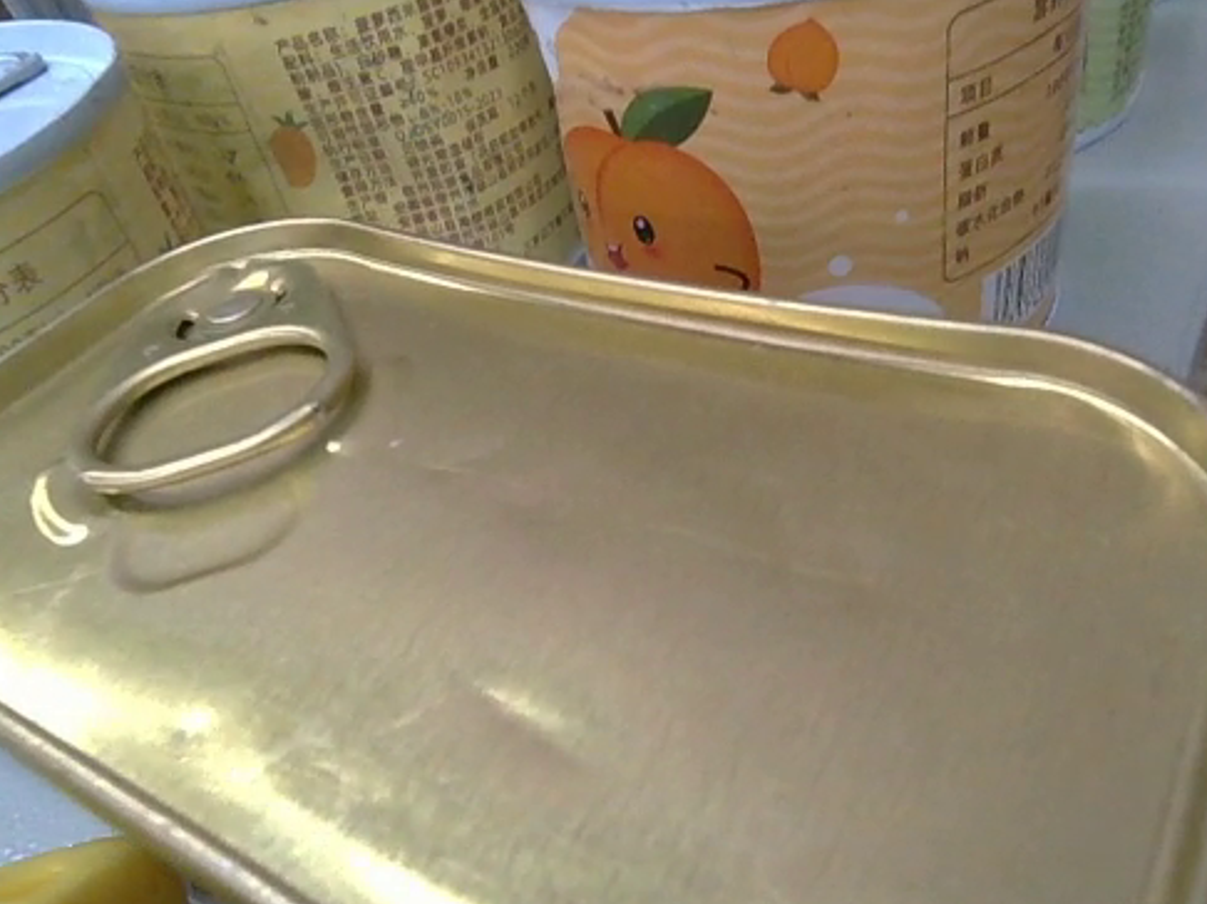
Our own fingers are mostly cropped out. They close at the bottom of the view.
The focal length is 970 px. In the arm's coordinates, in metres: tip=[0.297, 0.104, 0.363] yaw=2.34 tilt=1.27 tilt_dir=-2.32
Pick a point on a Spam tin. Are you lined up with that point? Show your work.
Spam tin: pixel (512, 634)
Going straight down, the gripper lands at: (667, 878)
Offset right in the image ≈ -0.003 m
Offset up in the image ≈ -0.009 m (as if seen from straight overhead; perspective puts the point's pixel above the landing spot)
Image right, in the arm's axes = (cos(yaw), sin(yaw)) = (cos(2.34), sin(2.34)) = (-0.696, 0.718)
Image up, in the arm's axes = (-sin(yaw), cos(yaw)) = (-0.718, -0.696)
Move = offset right × image right + offset up × image up = -0.003 × (-0.696, 0.718) + (-0.009) × (-0.718, -0.696) = (0.009, 0.004) m
Target = tip + move = (0.297, 0.104) + (0.009, 0.004) = (0.306, 0.108) m
Length of the move = √(0.009² + 0.004²) = 0.010 m
Lined up (within 0.02 m)? 0.010 < 0.02, so yes
